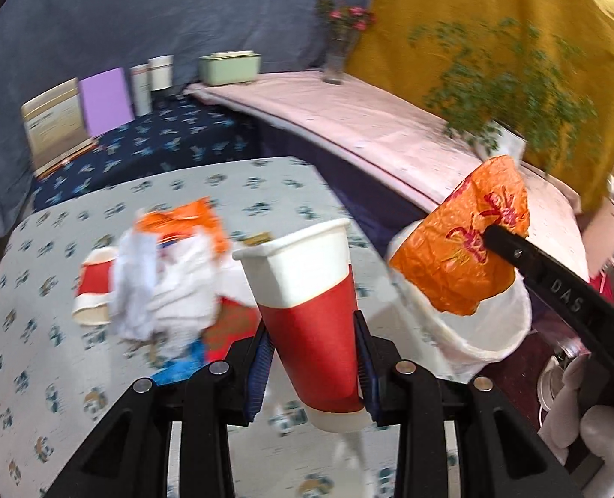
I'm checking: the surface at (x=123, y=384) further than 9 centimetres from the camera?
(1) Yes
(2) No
(1)
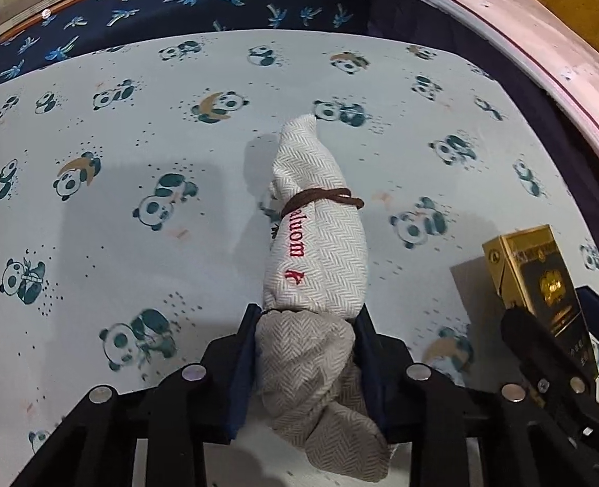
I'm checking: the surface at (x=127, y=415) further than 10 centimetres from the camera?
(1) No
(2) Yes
(1)
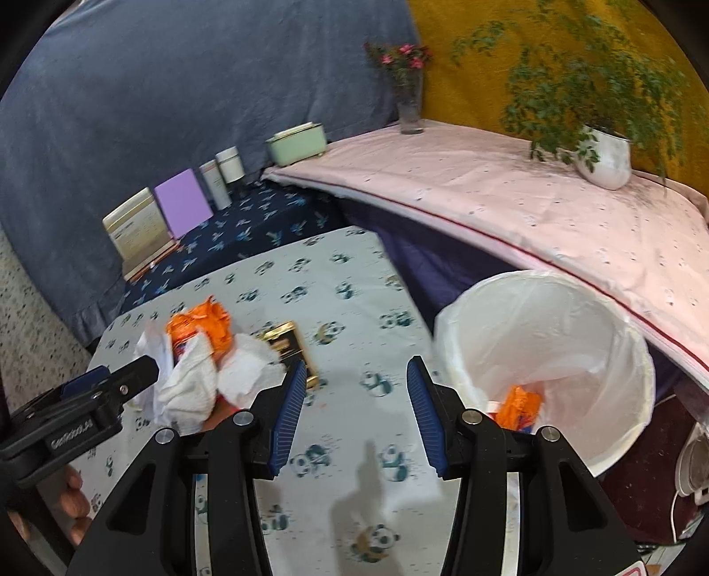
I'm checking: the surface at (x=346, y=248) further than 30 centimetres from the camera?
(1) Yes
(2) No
(1)
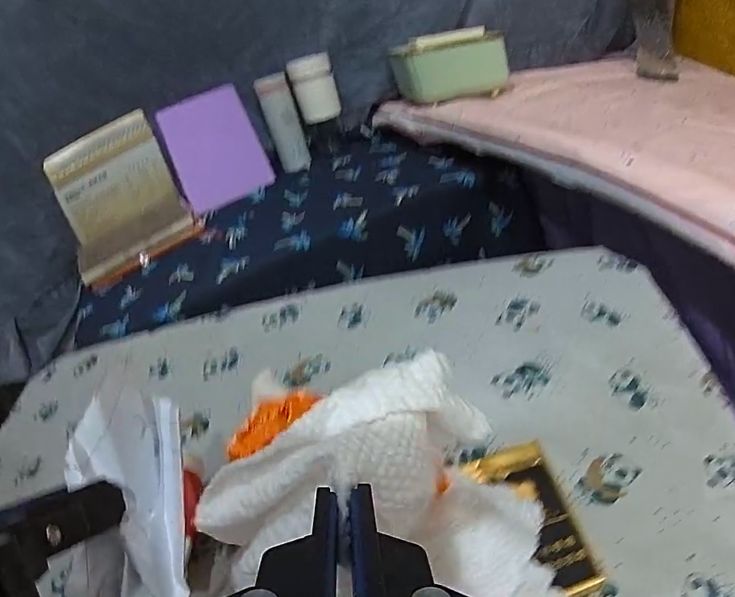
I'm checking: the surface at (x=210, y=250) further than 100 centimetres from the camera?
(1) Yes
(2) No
(2)
